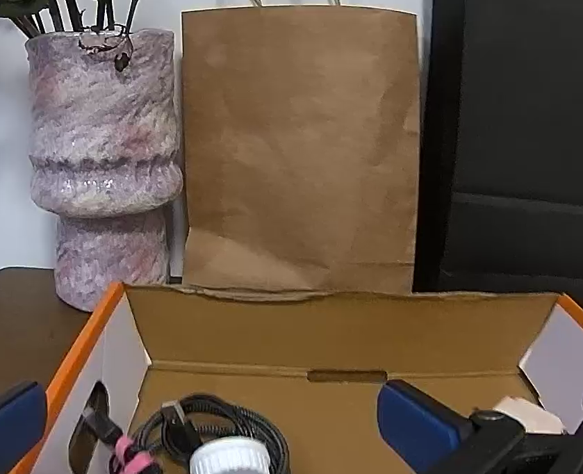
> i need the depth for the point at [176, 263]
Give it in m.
Looks like 0.490 meters.
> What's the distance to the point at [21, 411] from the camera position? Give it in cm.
It's roughly 10.9 centimeters from the lens.
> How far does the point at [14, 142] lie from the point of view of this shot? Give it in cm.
The depth is 49.0 centimeters.
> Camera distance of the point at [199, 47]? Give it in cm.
42.4 centimeters.
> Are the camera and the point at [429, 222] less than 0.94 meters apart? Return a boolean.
True
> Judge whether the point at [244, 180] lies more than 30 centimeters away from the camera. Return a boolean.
True
